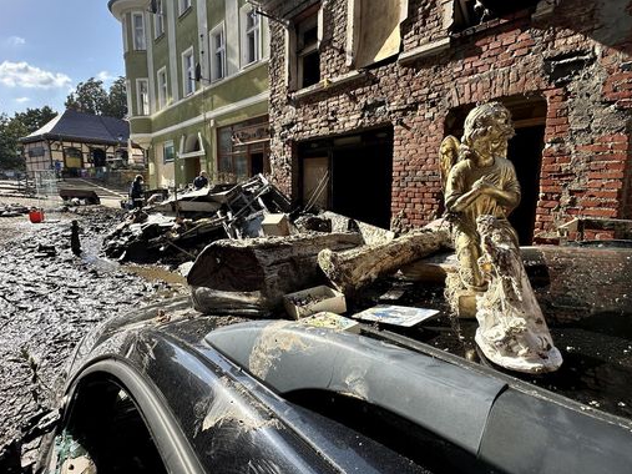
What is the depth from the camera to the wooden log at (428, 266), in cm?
191.7
